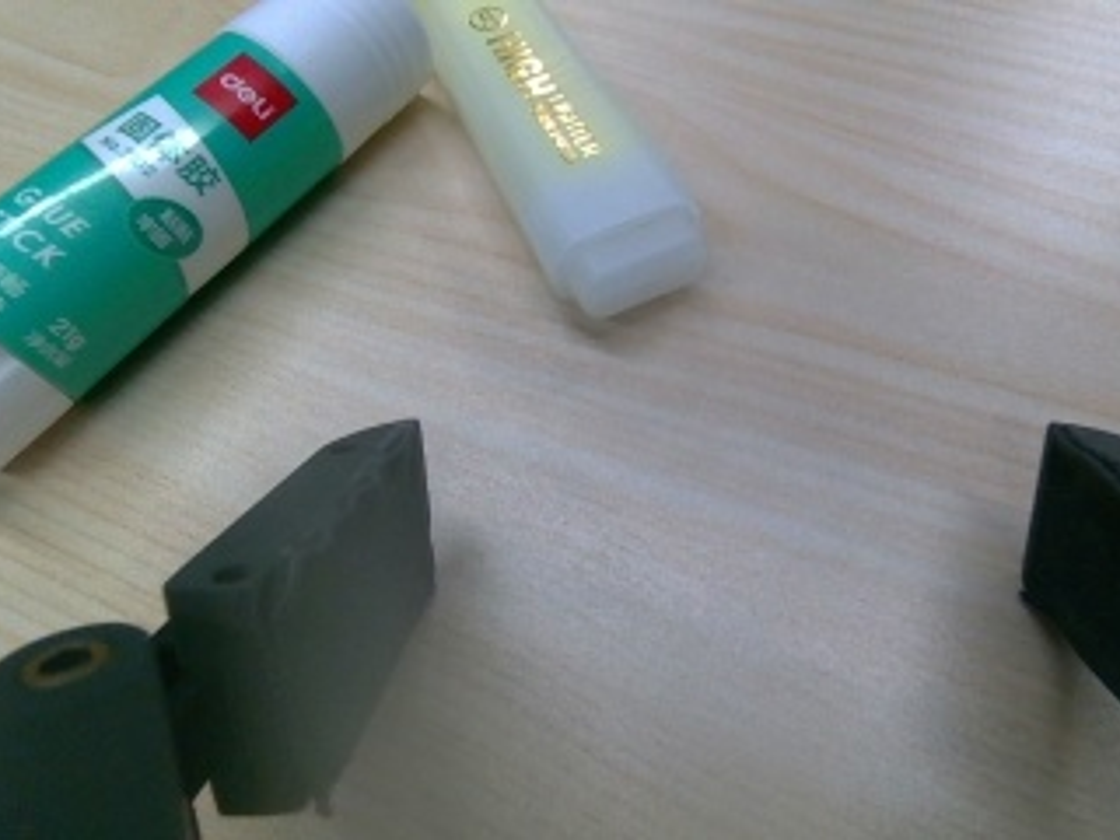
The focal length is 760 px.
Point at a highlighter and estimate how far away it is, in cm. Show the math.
Pixel: (572, 166)
Endpoints: (491, 177), (618, 109)
Apparent size = sqrt((618 - 491)^2 + (177 - 109)^2) = 144 px
Actual size ≈ 2.4 cm
Distance = focal length * actual size / apparent size = 760 * 2.4 / 144 = 12.7 cm
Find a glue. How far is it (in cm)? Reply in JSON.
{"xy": [134, 211], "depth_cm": 10.6}
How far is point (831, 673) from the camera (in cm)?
9.7
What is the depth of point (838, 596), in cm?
10.2
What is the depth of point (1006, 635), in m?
0.099
